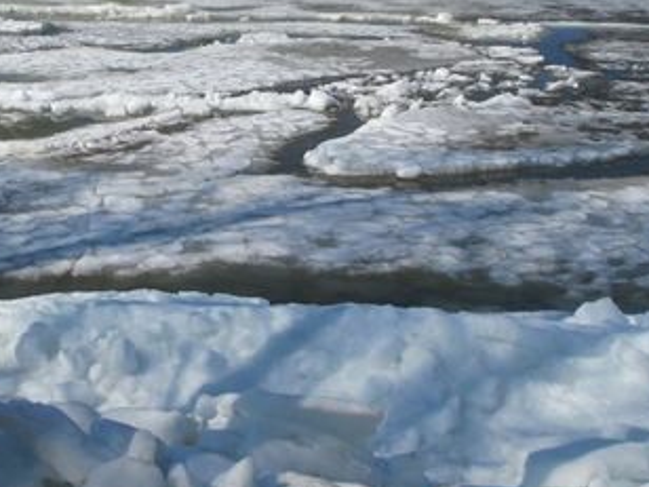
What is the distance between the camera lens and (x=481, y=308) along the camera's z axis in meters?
8.18

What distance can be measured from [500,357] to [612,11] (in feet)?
57.6

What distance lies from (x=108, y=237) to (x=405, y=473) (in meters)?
4.56

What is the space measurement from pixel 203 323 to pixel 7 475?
2.53 meters

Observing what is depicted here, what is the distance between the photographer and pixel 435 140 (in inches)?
491

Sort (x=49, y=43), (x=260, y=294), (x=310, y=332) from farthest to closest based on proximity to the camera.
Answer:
1. (x=49, y=43)
2. (x=260, y=294)
3. (x=310, y=332)

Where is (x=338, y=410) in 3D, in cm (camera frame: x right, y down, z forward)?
(6, 76, 532)

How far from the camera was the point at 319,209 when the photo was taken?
10092 mm

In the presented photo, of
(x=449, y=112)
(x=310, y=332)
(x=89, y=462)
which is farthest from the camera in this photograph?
(x=449, y=112)

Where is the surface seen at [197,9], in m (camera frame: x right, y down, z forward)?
(-2.44, -4.48, 21.64)

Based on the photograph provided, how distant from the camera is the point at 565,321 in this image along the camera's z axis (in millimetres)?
7203

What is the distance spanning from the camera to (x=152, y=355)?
650cm

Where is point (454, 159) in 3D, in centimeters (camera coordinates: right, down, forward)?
(132, -87, 1179)

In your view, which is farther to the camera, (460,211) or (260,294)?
(460,211)

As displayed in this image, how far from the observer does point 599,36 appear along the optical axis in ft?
66.0

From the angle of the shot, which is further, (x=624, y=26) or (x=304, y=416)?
(x=624, y=26)

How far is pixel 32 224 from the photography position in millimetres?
9510

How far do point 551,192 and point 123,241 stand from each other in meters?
4.14

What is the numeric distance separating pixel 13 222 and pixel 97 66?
674 cm

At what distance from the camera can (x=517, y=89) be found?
609 inches

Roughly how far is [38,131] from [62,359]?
660cm

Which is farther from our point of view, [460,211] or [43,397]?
[460,211]

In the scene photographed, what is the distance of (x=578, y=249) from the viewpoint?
9340 millimetres
